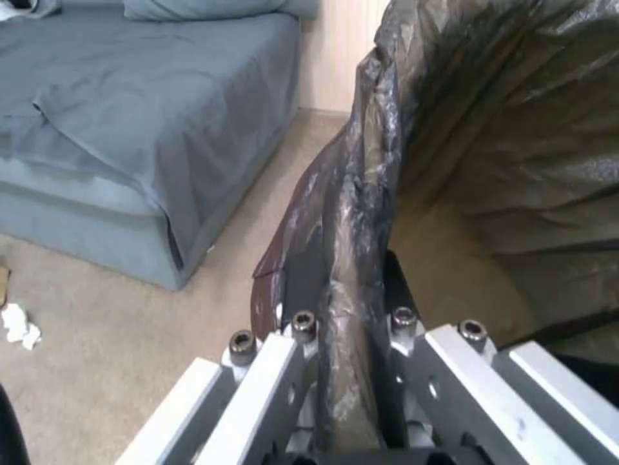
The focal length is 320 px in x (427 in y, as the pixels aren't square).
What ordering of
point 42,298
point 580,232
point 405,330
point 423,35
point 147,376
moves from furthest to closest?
point 42,298
point 147,376
point 580,232
point 423,35
point 405,330

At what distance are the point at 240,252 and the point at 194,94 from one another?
291mm

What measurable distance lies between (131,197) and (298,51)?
0.73m

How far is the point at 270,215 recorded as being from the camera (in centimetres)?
86.6

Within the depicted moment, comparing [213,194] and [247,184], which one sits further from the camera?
[247,184]

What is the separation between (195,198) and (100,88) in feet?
0.91

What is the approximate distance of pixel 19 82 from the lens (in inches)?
26.58

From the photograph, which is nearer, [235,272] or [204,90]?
[204,90]

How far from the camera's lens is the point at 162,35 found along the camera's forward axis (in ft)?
2.90

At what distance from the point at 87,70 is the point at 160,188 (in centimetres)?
41.3

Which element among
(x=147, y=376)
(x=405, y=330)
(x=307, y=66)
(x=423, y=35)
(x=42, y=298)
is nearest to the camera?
(x=405, y=330)

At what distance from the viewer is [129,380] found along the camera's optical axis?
1.868 ft

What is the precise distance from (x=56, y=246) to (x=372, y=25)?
1.03 m

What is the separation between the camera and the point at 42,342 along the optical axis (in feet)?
2.04

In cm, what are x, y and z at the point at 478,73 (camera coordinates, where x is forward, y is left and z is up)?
(15.6, -8.3, 6.1)

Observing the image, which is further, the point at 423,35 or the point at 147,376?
the point at 147,376

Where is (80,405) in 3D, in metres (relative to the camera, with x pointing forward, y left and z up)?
(0.541, 0.391, -0.213)

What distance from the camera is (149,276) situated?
26.93 inches

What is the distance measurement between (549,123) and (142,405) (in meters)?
0.61

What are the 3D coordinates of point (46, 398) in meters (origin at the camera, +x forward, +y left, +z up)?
(0.549, 0.457, -0.207)

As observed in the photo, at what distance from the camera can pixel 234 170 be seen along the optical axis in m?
0.73

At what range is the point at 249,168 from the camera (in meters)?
0.82

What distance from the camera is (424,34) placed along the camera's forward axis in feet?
0.43
